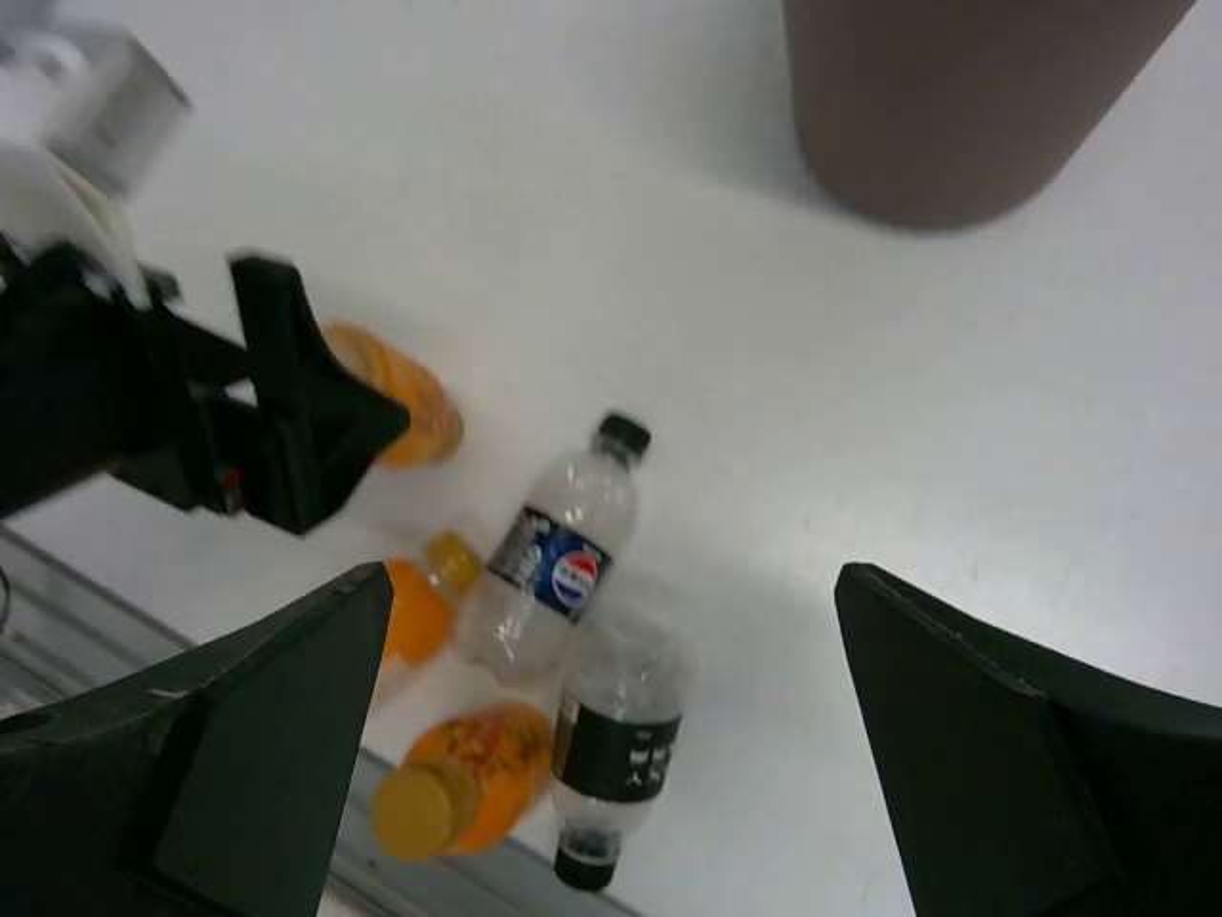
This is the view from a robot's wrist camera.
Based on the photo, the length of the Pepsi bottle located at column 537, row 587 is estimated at 0.150 m.
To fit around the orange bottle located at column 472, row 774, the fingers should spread 0.059 m.
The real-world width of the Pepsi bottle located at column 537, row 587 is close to 0.055 m.
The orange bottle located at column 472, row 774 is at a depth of 0.334 m.
